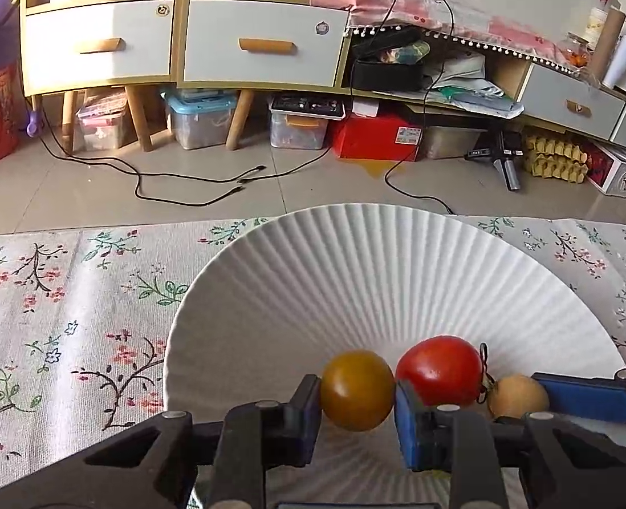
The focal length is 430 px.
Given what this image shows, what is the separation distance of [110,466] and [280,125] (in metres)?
1.05

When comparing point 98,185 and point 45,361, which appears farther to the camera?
point 98,185

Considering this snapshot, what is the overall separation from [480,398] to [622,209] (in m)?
1.55

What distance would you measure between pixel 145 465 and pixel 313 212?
165mm

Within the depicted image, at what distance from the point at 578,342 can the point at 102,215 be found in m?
0.84

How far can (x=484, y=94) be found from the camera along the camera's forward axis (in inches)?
39.39

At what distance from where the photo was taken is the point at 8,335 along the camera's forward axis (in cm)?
17.8

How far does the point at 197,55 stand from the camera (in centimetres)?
85.8

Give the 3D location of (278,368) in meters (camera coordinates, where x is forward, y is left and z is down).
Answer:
(0.169, 0.015, 0.046)

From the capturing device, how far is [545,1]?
1.11 m

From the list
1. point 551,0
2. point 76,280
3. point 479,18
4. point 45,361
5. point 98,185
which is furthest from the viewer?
point 551,0

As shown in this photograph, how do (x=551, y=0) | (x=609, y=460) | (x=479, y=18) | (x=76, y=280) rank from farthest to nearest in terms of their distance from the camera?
(x=551, y=0) → (x=479, y=18) → (x=76, y=280) → (x=609, y=460)

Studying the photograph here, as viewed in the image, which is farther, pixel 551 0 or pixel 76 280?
pixel 551 0

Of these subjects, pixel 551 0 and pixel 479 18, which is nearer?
pixel 479 18

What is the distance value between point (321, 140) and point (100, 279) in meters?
0.95

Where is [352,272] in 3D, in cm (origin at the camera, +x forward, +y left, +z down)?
(21.4, -2.0, 0.9)

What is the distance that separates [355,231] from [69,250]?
17.5 centimetres

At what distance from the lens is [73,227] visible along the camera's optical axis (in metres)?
0.75

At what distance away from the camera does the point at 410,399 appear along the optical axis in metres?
0.11

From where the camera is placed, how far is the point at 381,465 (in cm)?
15.4

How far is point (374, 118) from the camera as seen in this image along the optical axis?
1052mm

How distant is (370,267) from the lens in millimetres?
218

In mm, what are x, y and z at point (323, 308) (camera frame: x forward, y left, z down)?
(198, -5, 25)
